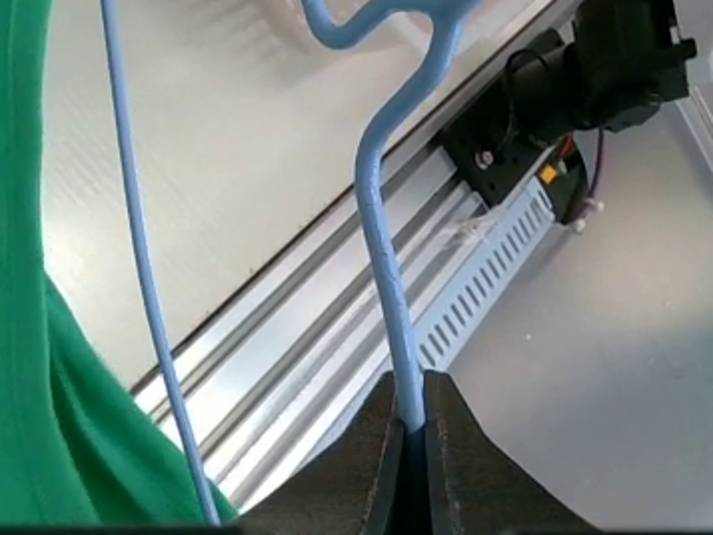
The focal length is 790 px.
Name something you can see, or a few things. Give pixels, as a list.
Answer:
- thin light-blue wire hanger (376,198)

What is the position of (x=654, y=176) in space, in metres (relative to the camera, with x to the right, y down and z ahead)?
(0.292, -0.090, 0.750)

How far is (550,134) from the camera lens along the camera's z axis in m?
0.60

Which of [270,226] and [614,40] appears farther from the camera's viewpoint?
[614,40]

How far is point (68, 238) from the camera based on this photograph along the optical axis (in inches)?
14.94

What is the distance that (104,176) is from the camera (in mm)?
397

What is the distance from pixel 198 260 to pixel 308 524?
0.35m

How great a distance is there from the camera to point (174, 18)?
1.450 feet

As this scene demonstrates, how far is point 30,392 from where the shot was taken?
10.57 inches

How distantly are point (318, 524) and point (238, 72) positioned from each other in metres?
0.41

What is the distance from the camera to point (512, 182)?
588 mm

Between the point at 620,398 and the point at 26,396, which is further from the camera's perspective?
the point at 620,398

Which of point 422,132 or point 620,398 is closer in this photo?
point 422,132

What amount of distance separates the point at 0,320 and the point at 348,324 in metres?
0.23

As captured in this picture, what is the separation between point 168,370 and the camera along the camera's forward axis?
388 millimetres

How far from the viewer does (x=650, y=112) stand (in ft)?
1.73

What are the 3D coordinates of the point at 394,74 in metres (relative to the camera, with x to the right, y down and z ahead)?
(0.027, -0.133, 0.545)

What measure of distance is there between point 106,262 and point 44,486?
0.14 m
